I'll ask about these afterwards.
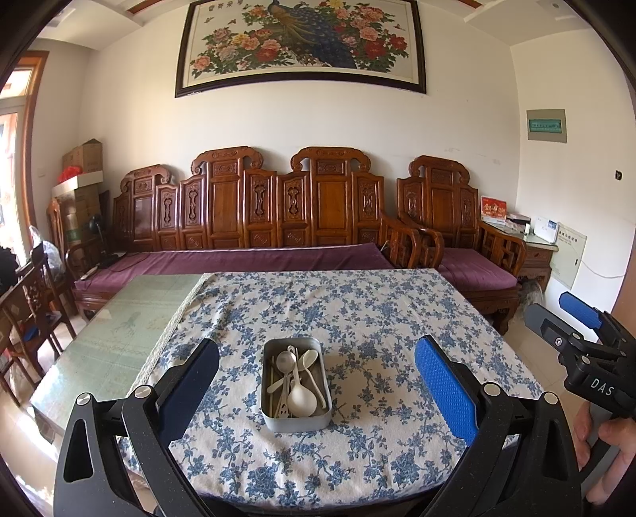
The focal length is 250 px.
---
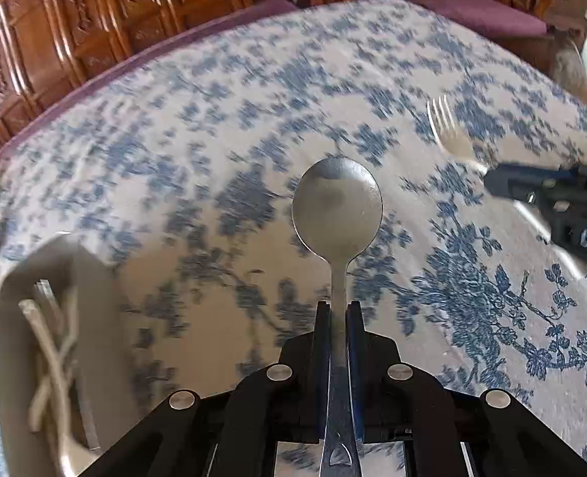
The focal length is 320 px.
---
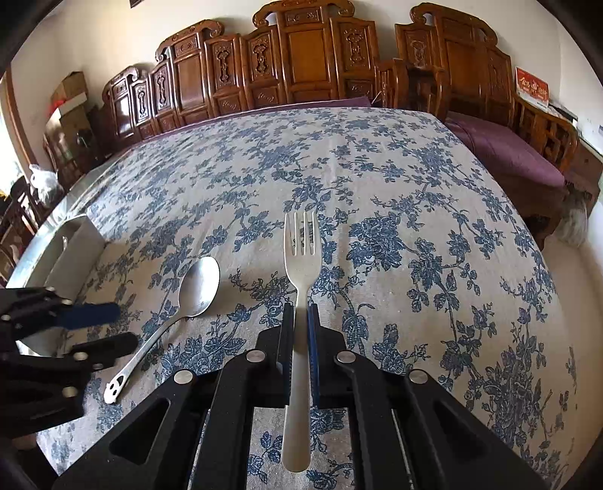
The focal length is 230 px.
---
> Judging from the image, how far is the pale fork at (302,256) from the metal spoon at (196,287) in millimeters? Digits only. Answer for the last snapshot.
89
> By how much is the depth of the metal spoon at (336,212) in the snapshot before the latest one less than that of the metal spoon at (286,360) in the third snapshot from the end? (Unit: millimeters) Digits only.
347
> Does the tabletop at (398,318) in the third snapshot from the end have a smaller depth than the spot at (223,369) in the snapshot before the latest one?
No.
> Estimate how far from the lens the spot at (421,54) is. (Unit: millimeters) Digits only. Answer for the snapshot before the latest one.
338
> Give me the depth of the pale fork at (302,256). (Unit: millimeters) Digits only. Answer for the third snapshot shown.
158
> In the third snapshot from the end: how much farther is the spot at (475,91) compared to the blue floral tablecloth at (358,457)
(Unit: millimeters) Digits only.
944
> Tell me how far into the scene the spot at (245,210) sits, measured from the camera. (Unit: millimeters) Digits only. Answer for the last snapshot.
241
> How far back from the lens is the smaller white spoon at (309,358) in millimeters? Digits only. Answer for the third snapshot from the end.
517
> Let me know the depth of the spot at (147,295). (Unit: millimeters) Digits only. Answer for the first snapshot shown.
764
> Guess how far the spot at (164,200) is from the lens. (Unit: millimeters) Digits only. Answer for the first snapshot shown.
1476
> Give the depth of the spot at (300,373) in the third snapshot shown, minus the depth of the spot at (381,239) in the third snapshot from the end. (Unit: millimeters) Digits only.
-1453
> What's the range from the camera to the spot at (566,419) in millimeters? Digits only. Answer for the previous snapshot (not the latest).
107
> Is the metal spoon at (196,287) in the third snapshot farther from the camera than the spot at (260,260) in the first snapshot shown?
No.
